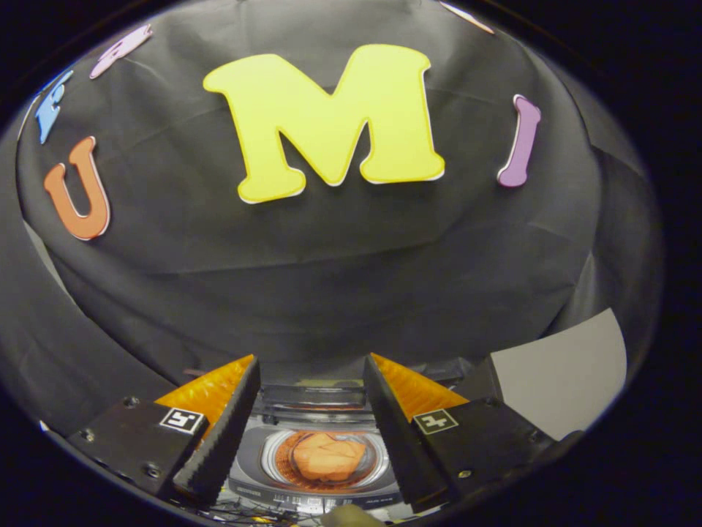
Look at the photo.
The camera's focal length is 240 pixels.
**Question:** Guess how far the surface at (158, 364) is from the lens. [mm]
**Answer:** approx. 666 mm

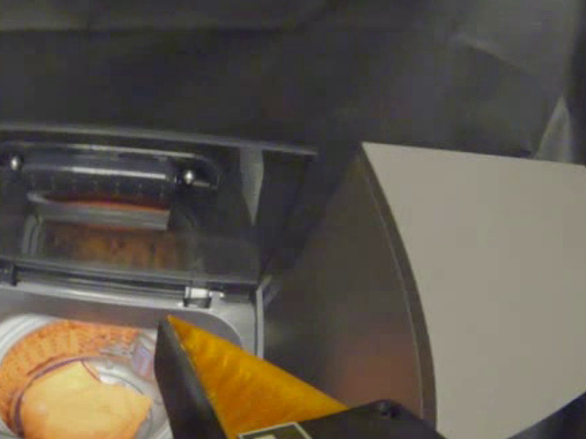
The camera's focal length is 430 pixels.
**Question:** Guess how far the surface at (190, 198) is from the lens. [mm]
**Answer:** approx. 384 mm

